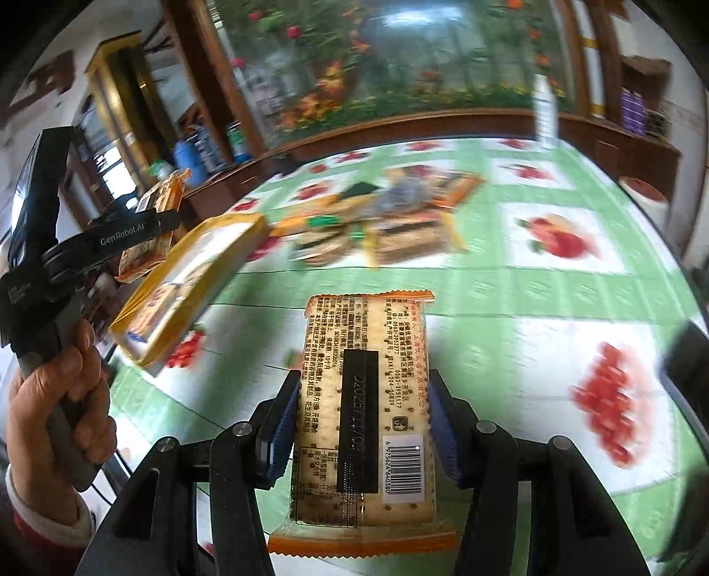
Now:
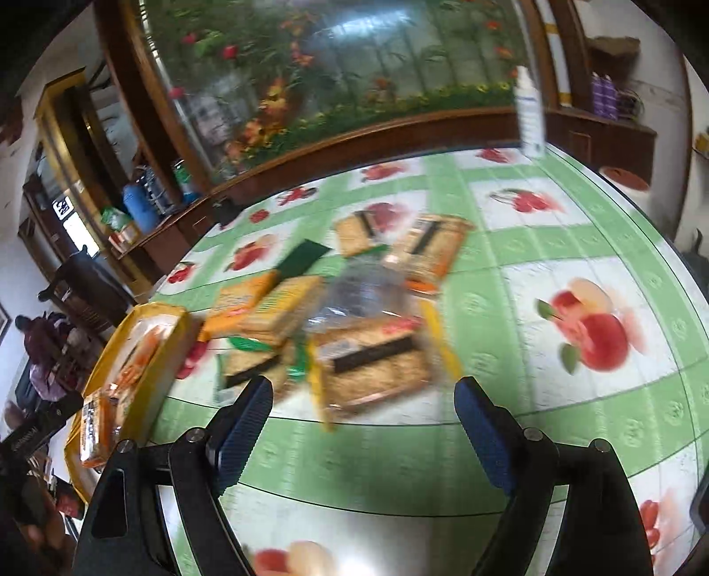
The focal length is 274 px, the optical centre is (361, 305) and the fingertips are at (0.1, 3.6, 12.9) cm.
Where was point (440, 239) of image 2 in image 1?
[460, 182]
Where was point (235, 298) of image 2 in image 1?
[305, 210]
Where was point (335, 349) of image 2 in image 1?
[385, 224]
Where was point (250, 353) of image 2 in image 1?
[320, 232]
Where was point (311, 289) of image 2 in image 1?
[367, 199]
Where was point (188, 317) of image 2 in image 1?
[263, 221]
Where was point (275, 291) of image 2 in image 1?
[340, 202]
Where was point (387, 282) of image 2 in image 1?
[420, 191]
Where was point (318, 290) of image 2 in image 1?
[373, 199]
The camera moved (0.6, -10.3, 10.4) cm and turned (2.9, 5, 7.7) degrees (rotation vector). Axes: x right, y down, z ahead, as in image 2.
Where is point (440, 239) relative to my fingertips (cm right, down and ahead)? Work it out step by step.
Match in image 1: (460, 182)
Lens distortion: too large to triangulate
Depth by eye ≈ 23.9 cm
Right of the camera ≈ 7.2 cm
Down from the camera ≈ -6.0 cm
From the fingertips = (right, down, depth) - fingertips = (7.2, -6.0, 23.9) - (0.1, 3.6, 12.9) = (7.1, -9.6, 11.0) cm
Between the fingers? no
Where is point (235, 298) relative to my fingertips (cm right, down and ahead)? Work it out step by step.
Match in image 1: (305, 210)
Lens distortion: too large to triangulate
Depth by eye ≈ 27.6 cm
Right of the camera ≈ -13.8 cm
Down from the camera ≈ -0.7 cm
From the fingertips = (right, down, depth) - fingertips = (-13.8, -0.7, 27.6) - (0.1, 3.6, 12.9) = (-13.9, -4.3, 14.7) cm
Between the fingers? no
